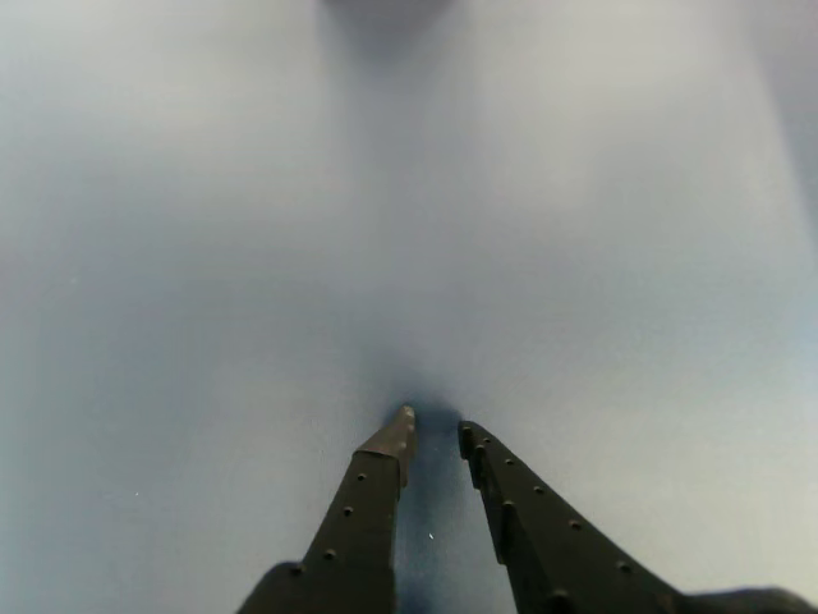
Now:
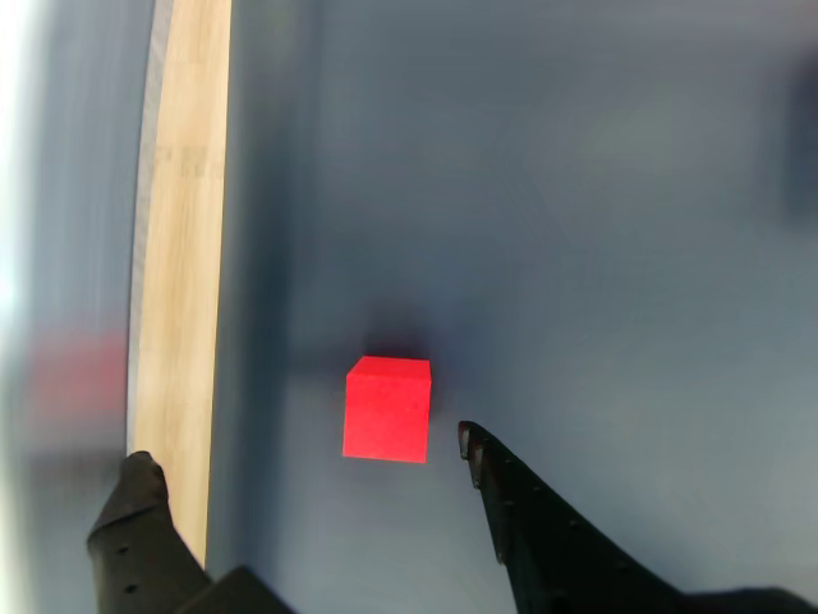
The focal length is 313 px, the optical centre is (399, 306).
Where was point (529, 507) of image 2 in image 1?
on the gripper
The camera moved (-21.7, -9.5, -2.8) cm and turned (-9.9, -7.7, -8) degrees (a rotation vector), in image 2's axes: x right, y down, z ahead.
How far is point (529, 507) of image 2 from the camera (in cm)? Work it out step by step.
In image 1: it moves with the camera, so can't triangulate
Depth by eye ≈ 7.8 cm
